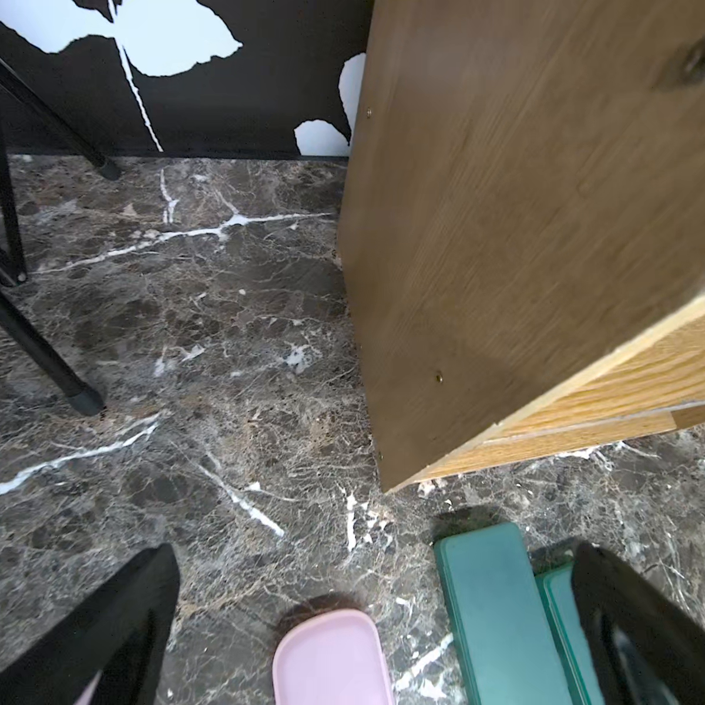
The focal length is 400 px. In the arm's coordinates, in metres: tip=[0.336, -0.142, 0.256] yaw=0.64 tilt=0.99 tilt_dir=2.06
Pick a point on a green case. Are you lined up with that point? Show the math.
Green case: at (499, 625)
Going straight down, the gripper lands at: (312, 574)
Gap right in the image ≈ 0.136 m
Gap up in the image ≈ -0.030 m
Image right, in the arm's axes = (cos(yaw), sin(yaw)) = (cos(0.64), sin(0.64)) = (0.802, 0.597)
Image up, in the arm's axes = (-sin(yaw), cos(yaw)) = (-0.597, 0.802)
Move = gap right * image right + gap up * image up = 0.136 * (0.802, 0.597) + (-0.030) * (-0.597, 0.802) = (0.127, 0.057) m
New position = tip + move = (0.336, -0.142) + (0.127, 0.057) = (0.463, -0.085) m
Length of the move = sqrt(0.127^2 + 0.057^2) = 0.139 m
Lined up (within 0.02 m)? 0.139 >= 0.02, so no
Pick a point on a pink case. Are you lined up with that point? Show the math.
Pink case: at (331, 669)
Going straight down, the gripper lands at: (312, 574)
Gap right in the image ≈ 0.016 m
Gap up in the image ≈ -0.052 m
Image right, in the arm's axes = (cos(yaw), sin(yaw)) = (cos(0.64), sin(0.64)) = (0.802, 0.597)
Image up, in the arm's axes = (-sin(yaw), cos(yaw)) = (-0.597, 0.802)
Move = gap right * image right + gap up * image up = 0.016 * (0.802, 0.597) + (-0.052) * (-0.597, 0.802) = (0.044, -0.032) m
New position = tip + move = (0.336, -0.142) + (0.044, -0.032) = (0.380, -0.174) m
Length of the move = sqrt(0.044^2 + (-0.032)^2) = 0.054 m
Lined up (within 0.02 m)? 0.054 >= 0.02, so no
